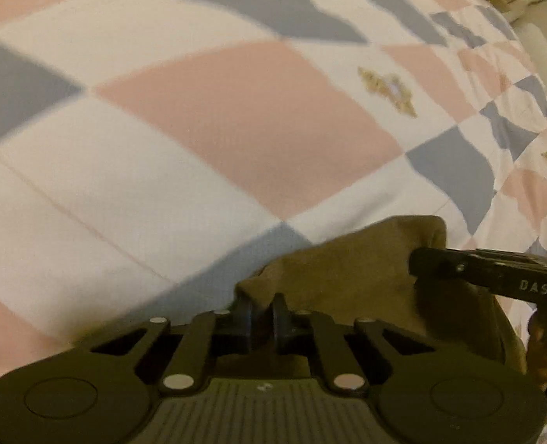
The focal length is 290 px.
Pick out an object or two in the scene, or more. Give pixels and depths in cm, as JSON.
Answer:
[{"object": "olive-brown cloth garment", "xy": [348, 276], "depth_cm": 15.9}]

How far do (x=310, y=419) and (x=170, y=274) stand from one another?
3.97 inches

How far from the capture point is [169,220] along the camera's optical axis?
0.441ft

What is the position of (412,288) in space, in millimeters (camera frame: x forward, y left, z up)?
(182, -97, -45)

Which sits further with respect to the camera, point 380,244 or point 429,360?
point 380,244

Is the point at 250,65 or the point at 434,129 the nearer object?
the point at 250,65

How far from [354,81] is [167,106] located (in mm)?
156

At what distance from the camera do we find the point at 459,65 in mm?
376

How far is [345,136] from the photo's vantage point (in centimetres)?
19.6

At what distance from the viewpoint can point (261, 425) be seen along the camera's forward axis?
47mm

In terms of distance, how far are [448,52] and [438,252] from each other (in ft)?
1.370

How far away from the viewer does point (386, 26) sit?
0.937ft

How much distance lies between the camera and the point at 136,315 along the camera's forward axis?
12.0 cm

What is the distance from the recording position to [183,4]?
0.165 m

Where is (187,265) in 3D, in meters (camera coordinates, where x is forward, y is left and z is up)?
(0.135, 0.041, -0.021)

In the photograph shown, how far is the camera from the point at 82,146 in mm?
121

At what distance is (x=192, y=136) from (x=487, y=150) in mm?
389

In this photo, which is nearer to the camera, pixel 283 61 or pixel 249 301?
pixel 249 301
